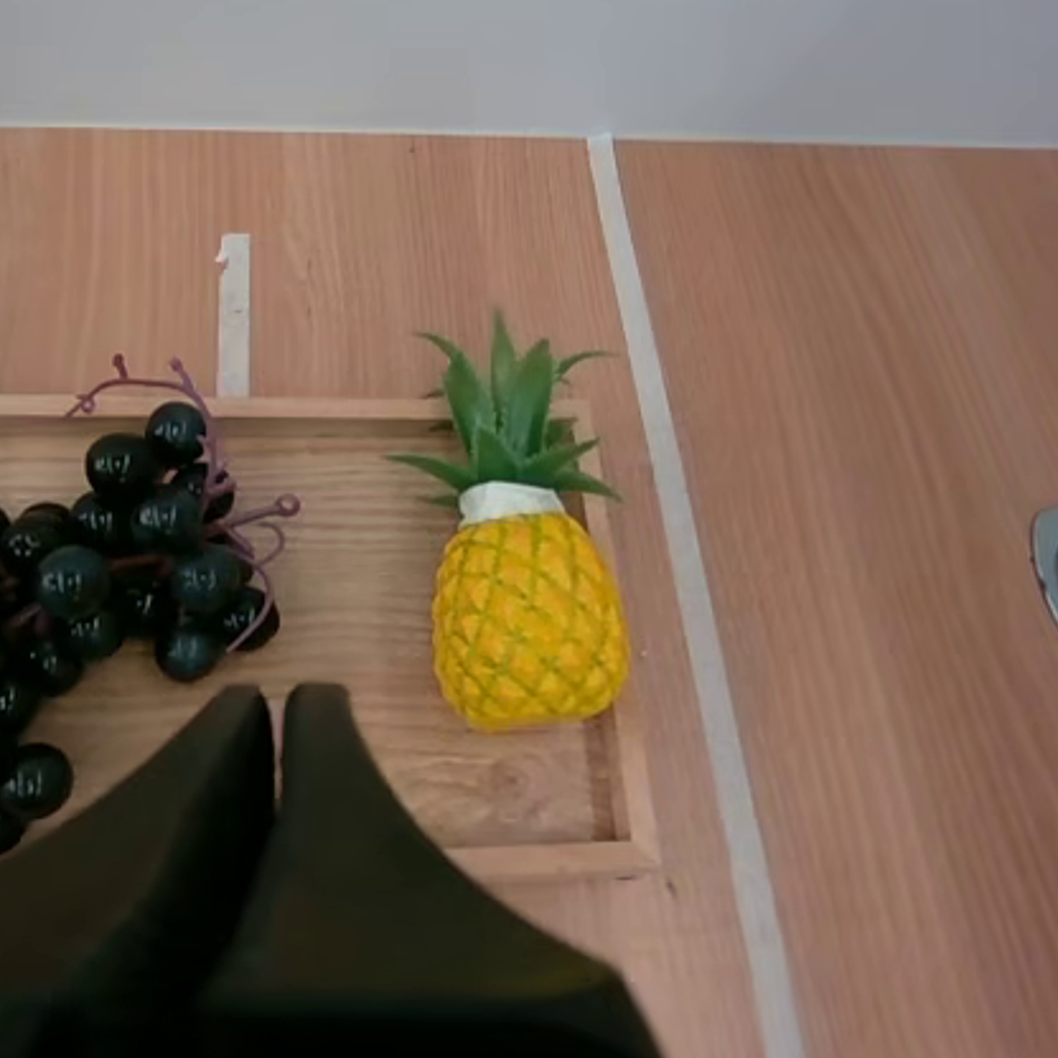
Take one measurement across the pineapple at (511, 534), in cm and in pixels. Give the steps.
Real span ~ 11.1 cm
Endpoints: (490, 366), (536, 724)
Span in pixels = sqrt((536 - 490)**2 + (724 - 366)**2) = 361 px
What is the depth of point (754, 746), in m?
0.33
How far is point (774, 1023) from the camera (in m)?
0.29
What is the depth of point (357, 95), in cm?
42.2
